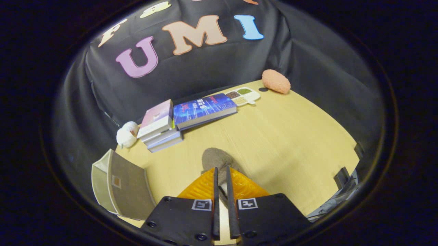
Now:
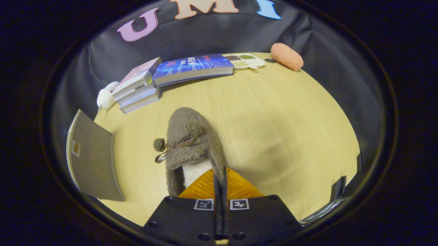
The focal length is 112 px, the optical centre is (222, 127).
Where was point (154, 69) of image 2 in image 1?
[171, 113]
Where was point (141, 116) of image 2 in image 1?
[170, 154]
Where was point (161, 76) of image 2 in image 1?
[182, 121]
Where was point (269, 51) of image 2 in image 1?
[260, 78]
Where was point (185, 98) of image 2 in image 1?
[206, 138]
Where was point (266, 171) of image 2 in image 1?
[276, 180]
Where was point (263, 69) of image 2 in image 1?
[259, 101]
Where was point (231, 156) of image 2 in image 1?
[250, 175]
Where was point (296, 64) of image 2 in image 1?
[284, 88]
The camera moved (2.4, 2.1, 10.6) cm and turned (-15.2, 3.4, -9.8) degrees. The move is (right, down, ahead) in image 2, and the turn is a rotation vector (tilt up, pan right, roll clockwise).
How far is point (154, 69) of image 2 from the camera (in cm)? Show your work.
Match in image 1: (171, 113)
Lens distortion: too large to triangulate
Estimated depth ≈ 31.2 cm
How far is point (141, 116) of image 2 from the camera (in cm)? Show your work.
Match in image 1: (170, 154)
Lens distortion: too large to triangulate
Estimated depth ≈ 29.0 cm
